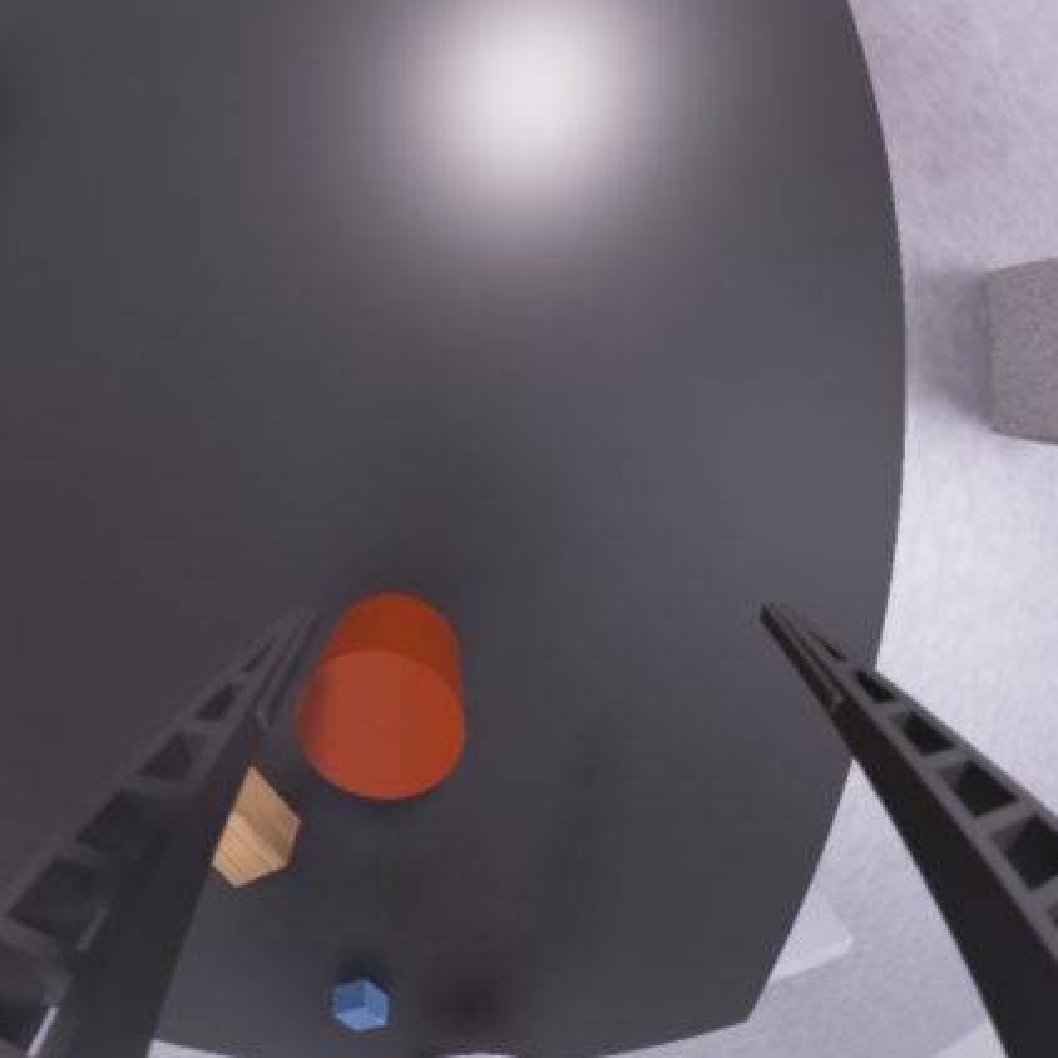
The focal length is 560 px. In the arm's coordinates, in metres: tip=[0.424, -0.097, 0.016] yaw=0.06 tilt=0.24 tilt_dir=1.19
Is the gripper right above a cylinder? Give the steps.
Cylinder: pixel (384, 700)
Where the gripper would land: (503, 541)
Error right in the image ≈ -0.039 m
Error up in the image ≈ -0.034 m
Image right, in the arm's axes = (cos(yaw), sin(yaw)) = (cos(0.06), sin(0.06)) = (0.998, 0.060)
Image up, in the arm's axes = (-sin(yaw), cos(yaw)) = (-0.060, 0.998)
Move = error right * image right + error up * image up = -0.039 * (0.998, 0.060) + (-0.034) * (-0.060, 0.998) = (-0.037, -0.036) m
Goal = tip + move = (0.424, -0.097) + (-0.037, -0.036) = (0.387, -0.133) m
Length of the move = sqrt((-0.037)^2 + (-0.036)^2) = 0.052 m
Lined up (within 0.02 m)? 0.052 >= 0.02, so no
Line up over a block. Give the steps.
Block: pixel (256, 833)
Where the gripper would land: (503, 541)
Error right in the image ≈ -0.101 m
Error up in the image ≈ -0.107 m
Image right, in the arm's axes = (cos(yaw), sin(yaw)) = (cos(0.06), sin(0.06)) = (0.998, 0.060)
Image up, in the arm's axes = (-sin(yaw), cos(yaw)) = (-0.060, 0.998)
Move = error right * image right + error up * image up = -0.101 * (0.998, 0.060) + (-0.107) * (-0.060, 0.998) = (-0.094, -0.113) m
Goal = tip + move = (0.424, -0.097) + (-0.094, -0.113) = (0.330, -0.210) m
Length of the move = sqrt((-0.094)^2 + (-0.113)^2) = 0.147 m
Already lined up (within 0.02 m)? 0.147 >= 0.02, so no
